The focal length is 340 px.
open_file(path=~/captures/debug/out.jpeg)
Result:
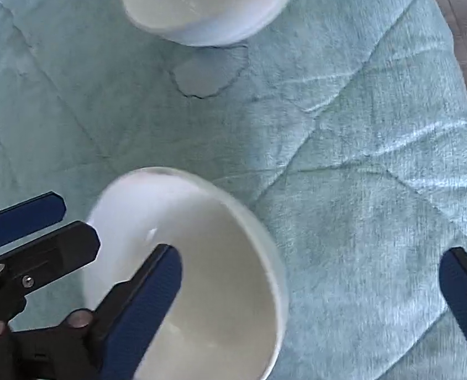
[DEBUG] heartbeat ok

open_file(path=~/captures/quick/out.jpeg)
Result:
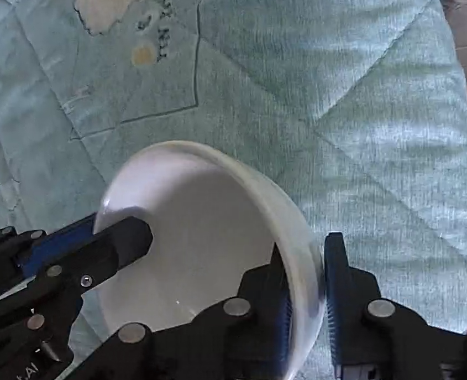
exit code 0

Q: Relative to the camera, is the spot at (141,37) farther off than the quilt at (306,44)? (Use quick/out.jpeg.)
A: yes
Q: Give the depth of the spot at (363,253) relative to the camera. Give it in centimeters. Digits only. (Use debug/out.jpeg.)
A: 14.4
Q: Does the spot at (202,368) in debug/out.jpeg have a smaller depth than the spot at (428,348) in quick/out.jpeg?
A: no
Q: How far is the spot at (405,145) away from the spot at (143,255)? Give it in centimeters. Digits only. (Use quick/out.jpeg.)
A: 12.3
